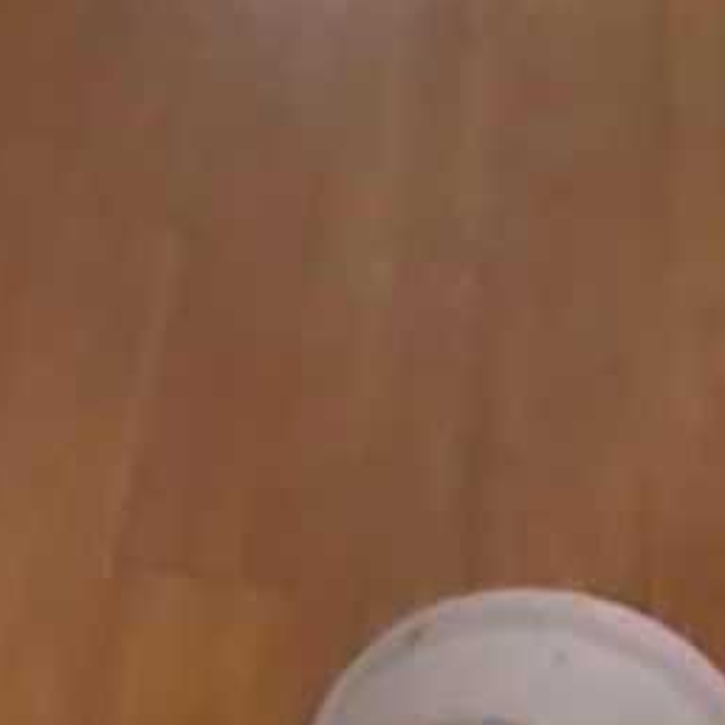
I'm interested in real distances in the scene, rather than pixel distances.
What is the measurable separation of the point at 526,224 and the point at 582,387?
0.223 meters

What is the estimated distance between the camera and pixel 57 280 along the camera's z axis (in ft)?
6.114

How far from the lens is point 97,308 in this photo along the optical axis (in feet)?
6.022

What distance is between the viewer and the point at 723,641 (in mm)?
1691

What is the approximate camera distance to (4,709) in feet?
5.058

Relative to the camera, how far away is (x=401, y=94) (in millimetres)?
2045

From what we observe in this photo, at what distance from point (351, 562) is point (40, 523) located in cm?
28.4

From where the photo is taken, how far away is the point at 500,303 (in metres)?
1.857

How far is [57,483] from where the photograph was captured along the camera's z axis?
65.86 inches

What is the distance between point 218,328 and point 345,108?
1.061 ft

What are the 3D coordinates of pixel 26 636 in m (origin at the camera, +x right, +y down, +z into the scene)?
(-0.289, 0.235, 1.576)

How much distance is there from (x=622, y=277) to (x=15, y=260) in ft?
1.991

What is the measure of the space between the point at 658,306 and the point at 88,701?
0.701m

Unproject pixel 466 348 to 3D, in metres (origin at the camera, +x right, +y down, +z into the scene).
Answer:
(0.100, -0.013, 1.819)

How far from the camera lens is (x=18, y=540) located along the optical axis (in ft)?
5.356

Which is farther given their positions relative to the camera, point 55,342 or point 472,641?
point 55,342

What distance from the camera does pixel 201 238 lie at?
6.218 feet

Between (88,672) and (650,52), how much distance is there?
1.030 m

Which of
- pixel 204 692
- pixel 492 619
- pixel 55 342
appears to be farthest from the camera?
pixel 55 342

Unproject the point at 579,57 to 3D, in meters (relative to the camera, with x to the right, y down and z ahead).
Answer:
(0.242, -0.340, 2.158)

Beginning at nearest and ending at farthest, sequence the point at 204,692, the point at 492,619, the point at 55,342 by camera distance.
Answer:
the point at 492,619, the point at 204,692, the point at 55,342

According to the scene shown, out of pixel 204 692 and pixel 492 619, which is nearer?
pixel 492 619
